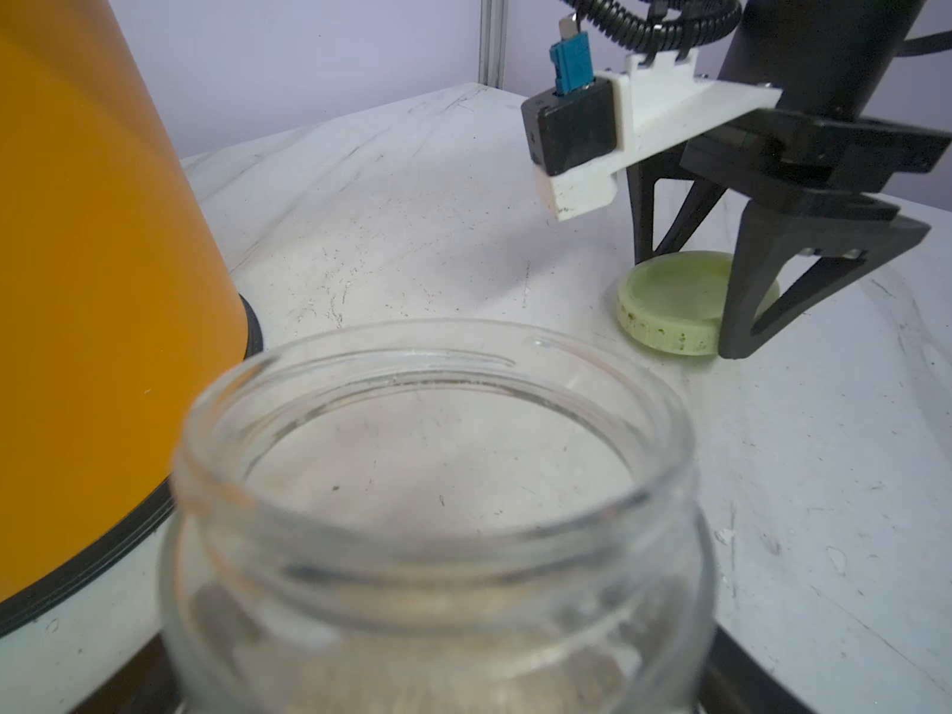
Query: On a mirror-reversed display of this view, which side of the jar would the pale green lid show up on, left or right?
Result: left
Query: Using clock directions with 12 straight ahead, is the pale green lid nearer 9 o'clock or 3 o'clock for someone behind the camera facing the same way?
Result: 3 o'clock
